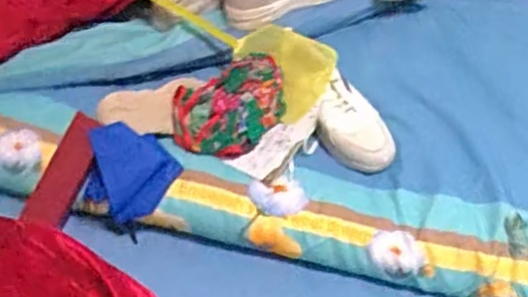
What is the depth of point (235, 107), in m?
0.99
